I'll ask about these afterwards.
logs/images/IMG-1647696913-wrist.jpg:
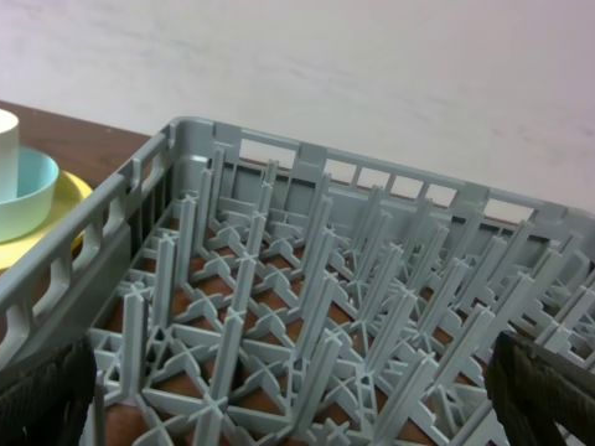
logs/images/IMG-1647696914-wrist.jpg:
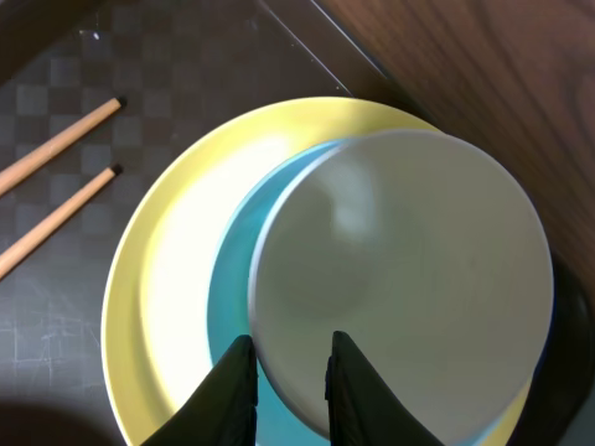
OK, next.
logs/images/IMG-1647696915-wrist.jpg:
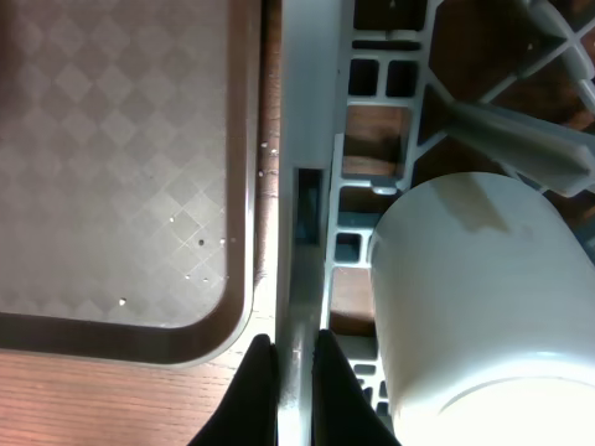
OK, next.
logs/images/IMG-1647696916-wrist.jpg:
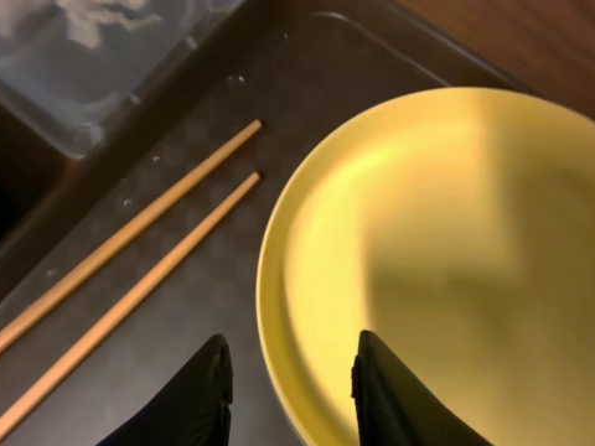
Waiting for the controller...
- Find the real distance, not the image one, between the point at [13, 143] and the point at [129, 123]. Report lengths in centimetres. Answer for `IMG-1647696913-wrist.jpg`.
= 28.6
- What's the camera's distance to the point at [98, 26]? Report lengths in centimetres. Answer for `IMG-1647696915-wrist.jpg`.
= 15.5
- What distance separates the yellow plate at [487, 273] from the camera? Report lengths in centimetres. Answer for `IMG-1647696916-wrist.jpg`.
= 18.8
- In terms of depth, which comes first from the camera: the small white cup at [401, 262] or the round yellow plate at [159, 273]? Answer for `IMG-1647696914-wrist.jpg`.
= small white cup
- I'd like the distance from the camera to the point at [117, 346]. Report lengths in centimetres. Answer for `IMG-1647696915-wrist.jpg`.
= 20.2
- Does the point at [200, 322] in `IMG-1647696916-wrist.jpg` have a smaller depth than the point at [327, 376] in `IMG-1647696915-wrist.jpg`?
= no
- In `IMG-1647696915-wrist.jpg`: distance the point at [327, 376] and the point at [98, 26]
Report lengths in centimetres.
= 15.8
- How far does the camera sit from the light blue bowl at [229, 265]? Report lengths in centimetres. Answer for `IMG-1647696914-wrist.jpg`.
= 12.7
